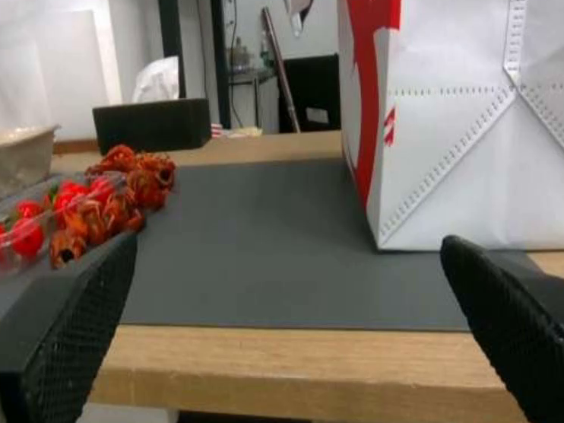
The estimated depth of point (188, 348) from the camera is 22.3 cm.
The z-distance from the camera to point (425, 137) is 28.9 cm.
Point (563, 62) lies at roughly 27.7 cm from the camera.
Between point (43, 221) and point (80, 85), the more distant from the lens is point (80, 85).
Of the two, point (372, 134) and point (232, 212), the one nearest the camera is point (372, 134).
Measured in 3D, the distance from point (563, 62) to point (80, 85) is 87.1 cm.
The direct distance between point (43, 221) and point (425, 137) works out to 34.7 cm.
